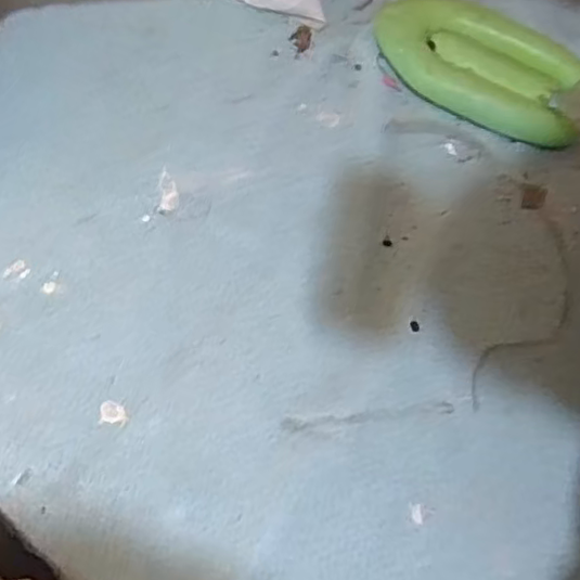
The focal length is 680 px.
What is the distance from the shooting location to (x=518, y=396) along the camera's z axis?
496 mm

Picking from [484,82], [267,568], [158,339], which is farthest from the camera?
[484,82]

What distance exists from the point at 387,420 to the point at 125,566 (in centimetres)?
19.0

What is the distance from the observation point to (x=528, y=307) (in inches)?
20.33

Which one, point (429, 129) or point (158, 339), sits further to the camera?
point (429, 129)

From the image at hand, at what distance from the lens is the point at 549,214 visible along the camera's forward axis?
541 millimetres

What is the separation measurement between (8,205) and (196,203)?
5.60 inches

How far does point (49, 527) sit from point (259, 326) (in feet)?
0.613

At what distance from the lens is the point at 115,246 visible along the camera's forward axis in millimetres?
504

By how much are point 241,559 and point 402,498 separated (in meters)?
0.109

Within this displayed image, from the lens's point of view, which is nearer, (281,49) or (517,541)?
(517,541)

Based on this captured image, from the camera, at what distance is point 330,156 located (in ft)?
1.776

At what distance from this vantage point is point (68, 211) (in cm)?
50.3

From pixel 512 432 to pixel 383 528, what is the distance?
4.35 inches

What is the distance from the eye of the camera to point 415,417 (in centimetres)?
48.0

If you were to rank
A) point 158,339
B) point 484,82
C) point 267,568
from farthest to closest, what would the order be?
1. point 484,82
2. point 158,339
3. point 267,568

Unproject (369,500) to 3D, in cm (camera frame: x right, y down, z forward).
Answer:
(4.9, 13.1, 46.1)

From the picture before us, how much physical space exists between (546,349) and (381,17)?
0.290 m

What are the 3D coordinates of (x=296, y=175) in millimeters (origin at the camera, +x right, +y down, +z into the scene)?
(4, -92, 534)

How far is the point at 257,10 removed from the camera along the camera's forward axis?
22.79 inches

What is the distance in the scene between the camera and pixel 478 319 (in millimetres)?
507

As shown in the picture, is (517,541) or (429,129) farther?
(429,129)

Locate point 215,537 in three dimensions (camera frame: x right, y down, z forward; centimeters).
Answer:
(-4.8, 15.2, 44.6)
